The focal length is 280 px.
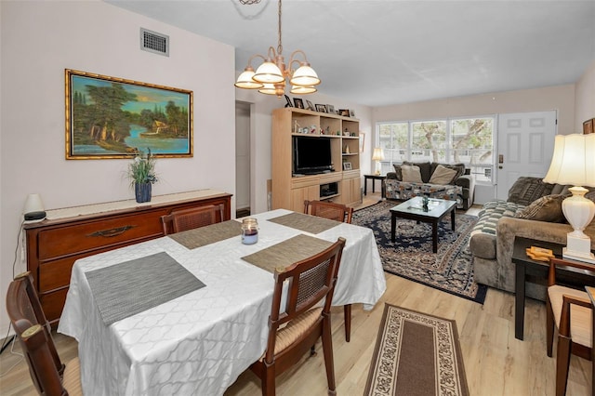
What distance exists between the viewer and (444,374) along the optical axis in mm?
1635

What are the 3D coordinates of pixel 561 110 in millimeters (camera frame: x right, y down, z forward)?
(5204, -1729, 5512)

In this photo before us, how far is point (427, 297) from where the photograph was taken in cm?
250

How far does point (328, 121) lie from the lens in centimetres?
592

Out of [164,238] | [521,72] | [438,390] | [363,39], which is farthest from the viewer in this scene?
[521,72]

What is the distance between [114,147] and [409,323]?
2.88 m

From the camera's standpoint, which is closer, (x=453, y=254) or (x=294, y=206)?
(x=453, y=254)

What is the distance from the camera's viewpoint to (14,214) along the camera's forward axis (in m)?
2.04

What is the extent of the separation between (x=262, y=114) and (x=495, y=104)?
17.2ft

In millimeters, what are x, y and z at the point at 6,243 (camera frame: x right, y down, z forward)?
(-2115, 328, 2039)

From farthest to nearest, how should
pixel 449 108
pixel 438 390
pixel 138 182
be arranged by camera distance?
pixel 449 108, pixel 138 182, pixel 438 390

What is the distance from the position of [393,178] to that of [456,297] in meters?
4.62

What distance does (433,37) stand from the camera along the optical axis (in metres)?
3.14

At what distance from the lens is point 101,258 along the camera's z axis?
1.47 meters

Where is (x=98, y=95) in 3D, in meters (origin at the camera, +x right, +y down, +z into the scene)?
(-1.70, -0.87, 2.38)

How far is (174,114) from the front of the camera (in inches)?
114

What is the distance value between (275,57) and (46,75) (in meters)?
1.75

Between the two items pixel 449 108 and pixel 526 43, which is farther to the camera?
pixel 449 108

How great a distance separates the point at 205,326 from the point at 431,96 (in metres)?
7.10

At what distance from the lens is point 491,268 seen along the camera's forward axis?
8.58ft

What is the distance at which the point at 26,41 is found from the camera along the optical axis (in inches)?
80.0

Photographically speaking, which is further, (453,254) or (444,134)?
(444,134)

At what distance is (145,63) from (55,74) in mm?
728
